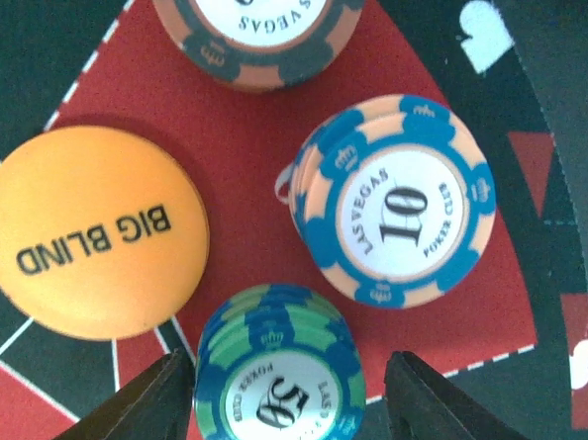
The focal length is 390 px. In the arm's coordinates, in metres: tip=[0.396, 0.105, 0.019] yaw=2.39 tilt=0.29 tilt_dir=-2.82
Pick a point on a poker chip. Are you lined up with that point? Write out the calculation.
Poker chip: at (279, 396)
Going straight down, the gripper lands at: (288, 373)
Gap right in the image ≈ -0.003 m
Gap up in the image ≈ -0.001 m
Image right, in the arm's axes = (cos(yaw), sin(yaw)) = (cos(2.39), sin(2.39)) = (-0.731, 0.683)
Image up, in the arm's axes = (-sin(yaw), cos(yaw)) = (-0.683, -0.731)
Move = gap right × image right + gap up × image up = -0.003 × (-0.731, 0.683) + (-0.001) × (-0.683, -0.731) = (0.003, -0.001) m
Target = tip + move = (0.396, 0.105) + (0.003, -0.001) = (0.399, 0.104) m
Distance to move = √(0.003² + (-0.001)²) = 0.003 m
Lined up (within 0.02 m)? 0.003 < 0.02, so yes
